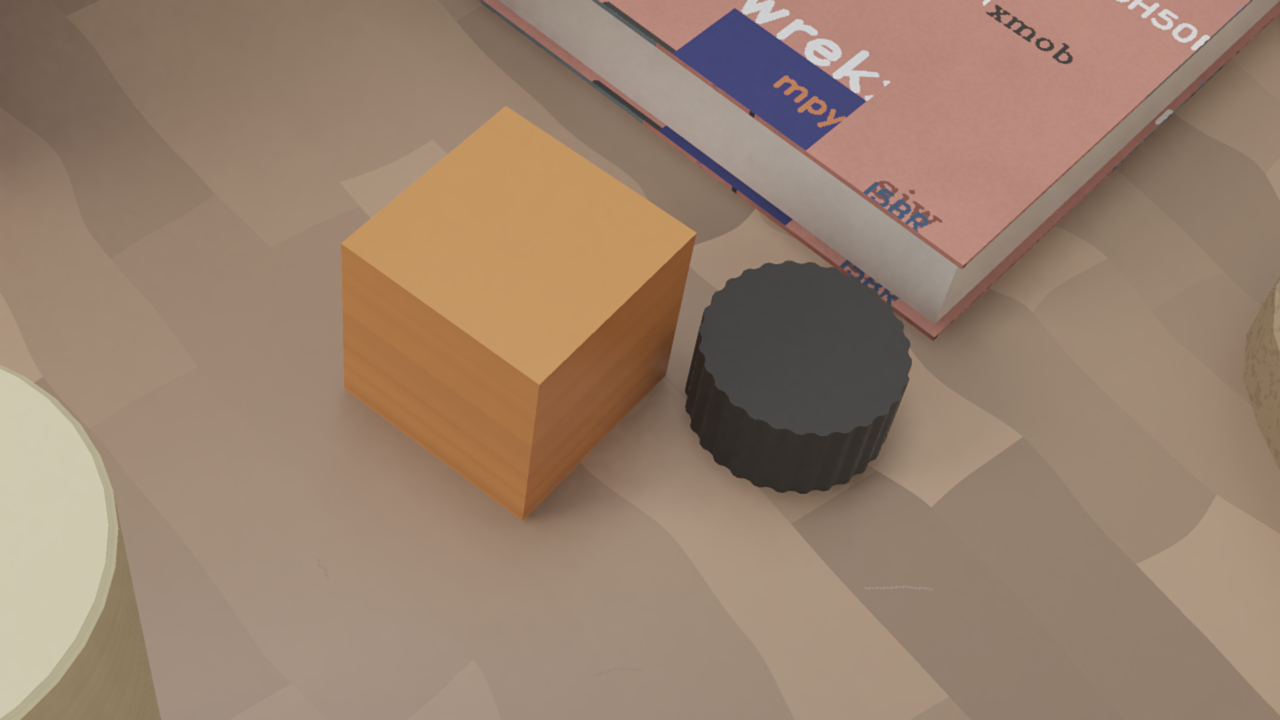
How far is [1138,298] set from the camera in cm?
30.5

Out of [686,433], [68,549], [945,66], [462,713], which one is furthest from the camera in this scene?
[945,66]

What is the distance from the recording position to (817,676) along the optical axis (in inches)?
10.23

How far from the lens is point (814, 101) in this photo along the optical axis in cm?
29.6

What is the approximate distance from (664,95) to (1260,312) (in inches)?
3.93

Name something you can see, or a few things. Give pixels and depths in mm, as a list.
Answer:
- cap [796,376]: 270 mm

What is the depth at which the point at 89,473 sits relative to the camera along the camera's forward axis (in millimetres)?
163

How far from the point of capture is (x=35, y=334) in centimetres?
27.8

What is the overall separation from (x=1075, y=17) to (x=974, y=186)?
0.04 metres

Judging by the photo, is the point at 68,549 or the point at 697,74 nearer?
the point at 68,549

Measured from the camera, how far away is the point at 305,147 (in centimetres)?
30.4

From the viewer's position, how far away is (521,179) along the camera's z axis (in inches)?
10.27

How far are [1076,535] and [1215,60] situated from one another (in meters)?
0.11

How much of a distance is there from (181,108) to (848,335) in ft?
0.37

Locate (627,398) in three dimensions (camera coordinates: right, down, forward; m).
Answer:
(-0.002, 0.006, 0.277)

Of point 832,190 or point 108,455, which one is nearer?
point 108,455

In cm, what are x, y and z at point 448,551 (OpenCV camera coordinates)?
(-2.6, 2.6, 26.5)

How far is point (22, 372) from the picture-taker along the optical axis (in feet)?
0.90
